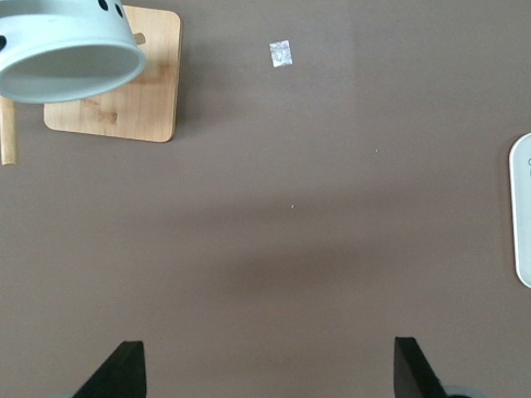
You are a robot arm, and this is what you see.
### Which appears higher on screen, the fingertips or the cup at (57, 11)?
the cup at (57, 11)

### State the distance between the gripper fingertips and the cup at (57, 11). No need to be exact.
8 inches

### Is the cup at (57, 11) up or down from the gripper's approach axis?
up

